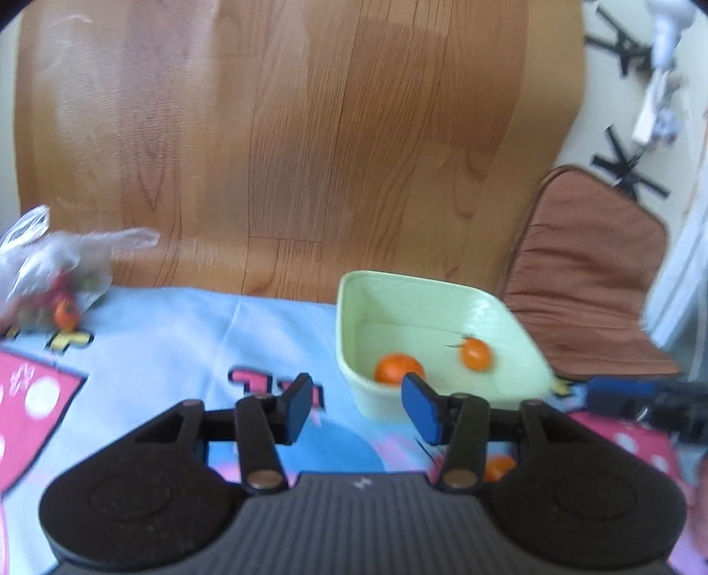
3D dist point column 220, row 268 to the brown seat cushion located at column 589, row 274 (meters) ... 0.52
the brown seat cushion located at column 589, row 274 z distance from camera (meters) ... 0.42
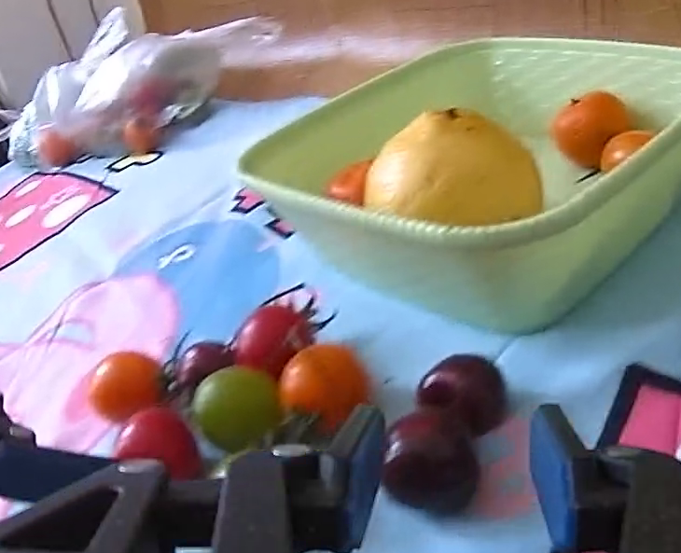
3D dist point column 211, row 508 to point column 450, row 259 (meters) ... 0.13
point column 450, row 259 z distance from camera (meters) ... 0.21
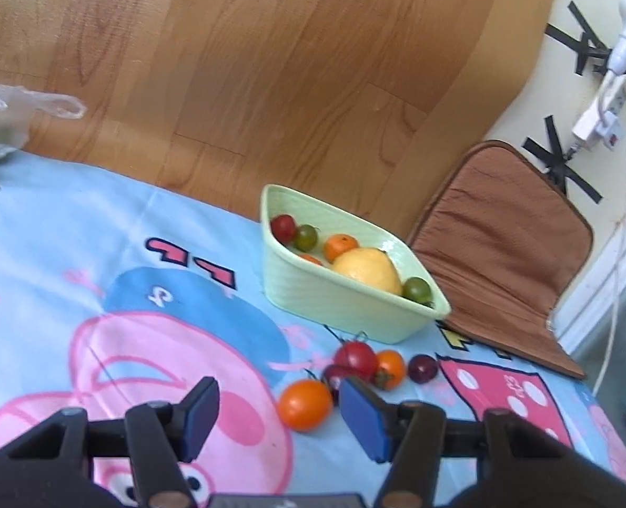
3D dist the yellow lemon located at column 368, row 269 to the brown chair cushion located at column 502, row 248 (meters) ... 0.35
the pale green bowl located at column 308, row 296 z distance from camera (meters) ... 0.29
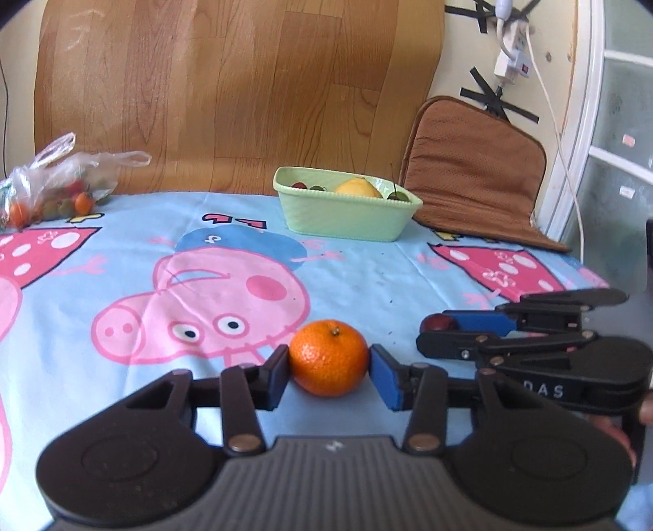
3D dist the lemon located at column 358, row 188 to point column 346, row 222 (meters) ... 0.04
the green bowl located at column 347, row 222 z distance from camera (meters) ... 0.33
